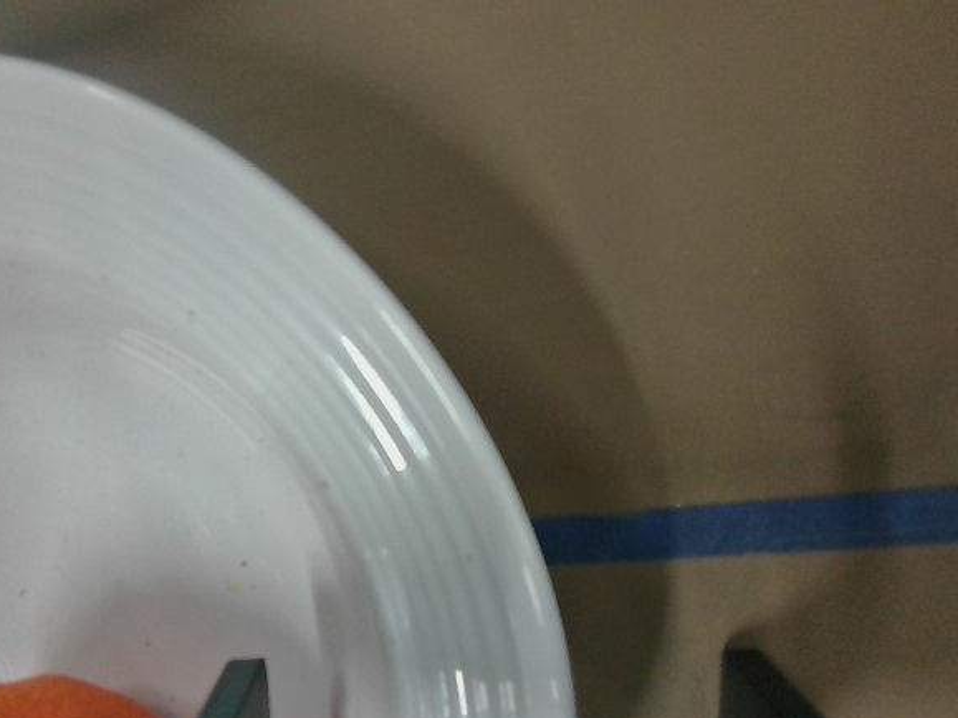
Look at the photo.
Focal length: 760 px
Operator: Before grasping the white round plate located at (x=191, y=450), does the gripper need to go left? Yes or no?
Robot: Yes.
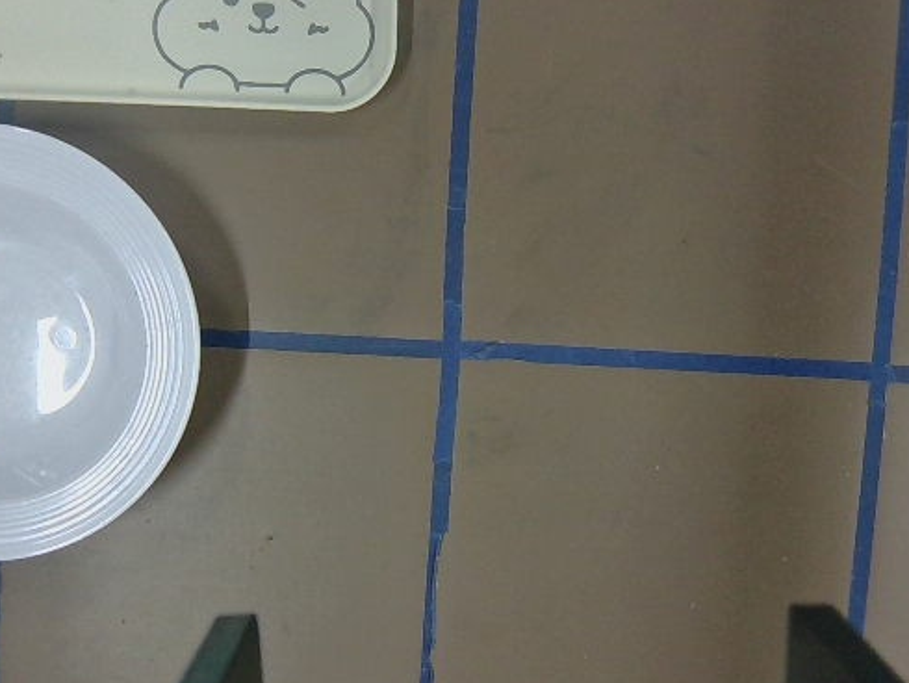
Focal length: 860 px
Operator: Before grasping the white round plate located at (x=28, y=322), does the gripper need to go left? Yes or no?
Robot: Yes.
